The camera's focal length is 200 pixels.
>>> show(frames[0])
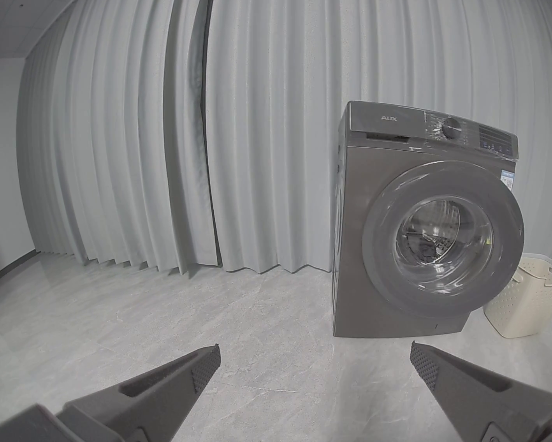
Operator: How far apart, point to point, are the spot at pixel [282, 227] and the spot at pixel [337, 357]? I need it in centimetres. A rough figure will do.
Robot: about 75cm
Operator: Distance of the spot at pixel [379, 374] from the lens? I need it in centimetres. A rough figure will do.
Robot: about 51cm
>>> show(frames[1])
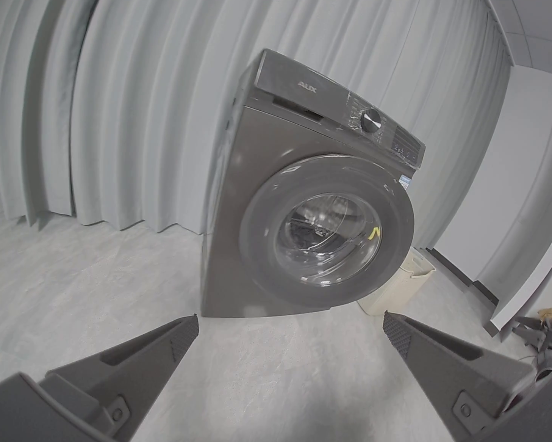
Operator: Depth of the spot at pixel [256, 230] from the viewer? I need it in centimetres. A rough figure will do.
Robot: about 47cm
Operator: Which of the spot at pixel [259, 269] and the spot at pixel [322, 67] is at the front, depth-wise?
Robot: the spot at pixel [259, 269]
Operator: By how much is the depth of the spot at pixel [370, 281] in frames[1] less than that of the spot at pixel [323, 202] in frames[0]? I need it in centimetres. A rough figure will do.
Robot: 54cm
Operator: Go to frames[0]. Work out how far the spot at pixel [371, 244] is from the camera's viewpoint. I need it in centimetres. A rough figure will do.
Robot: about 53cm
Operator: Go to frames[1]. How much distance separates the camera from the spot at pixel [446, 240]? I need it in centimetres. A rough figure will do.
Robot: about 196cm
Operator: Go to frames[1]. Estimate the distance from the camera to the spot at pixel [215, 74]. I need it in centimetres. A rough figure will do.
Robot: about 70cm
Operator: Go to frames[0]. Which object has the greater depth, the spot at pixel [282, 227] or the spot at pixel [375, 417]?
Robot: the spot at pixel [282, 227]
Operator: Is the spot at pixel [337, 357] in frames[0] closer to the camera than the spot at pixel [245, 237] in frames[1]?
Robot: nope
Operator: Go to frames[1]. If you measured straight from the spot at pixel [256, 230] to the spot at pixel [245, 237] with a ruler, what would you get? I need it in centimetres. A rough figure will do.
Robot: about 3cm
